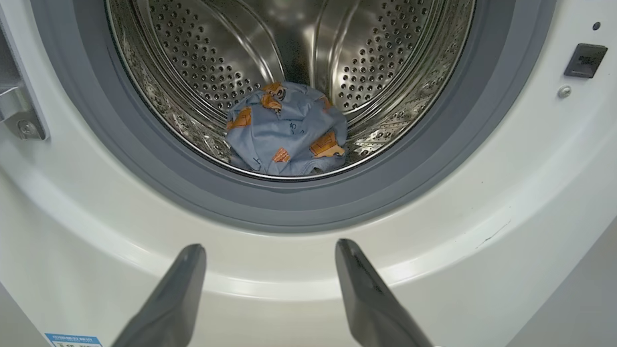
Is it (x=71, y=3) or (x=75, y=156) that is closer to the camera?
(x=71, y=3)

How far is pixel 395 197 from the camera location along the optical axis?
0.924 feet

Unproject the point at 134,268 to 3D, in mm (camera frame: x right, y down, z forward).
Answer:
(-160, 88, 284)

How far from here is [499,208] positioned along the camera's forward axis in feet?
0.941

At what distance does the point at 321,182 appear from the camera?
32.2 cm

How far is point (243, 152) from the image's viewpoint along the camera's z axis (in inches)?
15.06

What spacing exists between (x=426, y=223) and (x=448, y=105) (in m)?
0.103

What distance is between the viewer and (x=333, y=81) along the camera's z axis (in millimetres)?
549

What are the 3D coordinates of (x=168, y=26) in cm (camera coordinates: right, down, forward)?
(-20.5, -21.7, 47.3)

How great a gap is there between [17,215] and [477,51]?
1.230ft

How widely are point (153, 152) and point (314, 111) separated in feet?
0.722

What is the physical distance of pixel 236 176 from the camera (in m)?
0.318

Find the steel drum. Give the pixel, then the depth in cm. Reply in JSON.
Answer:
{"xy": [290, 44], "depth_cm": 52.4}

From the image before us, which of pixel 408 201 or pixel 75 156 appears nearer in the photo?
pixel 75 156

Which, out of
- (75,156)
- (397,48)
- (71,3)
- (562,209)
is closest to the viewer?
(71,3)

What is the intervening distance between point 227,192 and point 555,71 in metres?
0.253

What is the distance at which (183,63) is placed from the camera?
1.684 feet

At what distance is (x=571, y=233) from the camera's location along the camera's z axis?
292 millimetres
